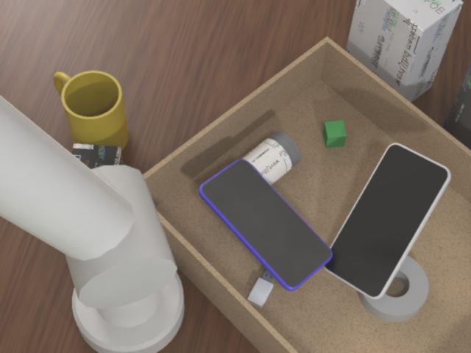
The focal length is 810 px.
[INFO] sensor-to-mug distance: 0.945 m
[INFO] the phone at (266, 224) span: 0.145 m
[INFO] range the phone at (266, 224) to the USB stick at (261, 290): 0.069 m
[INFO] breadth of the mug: 0.062 m
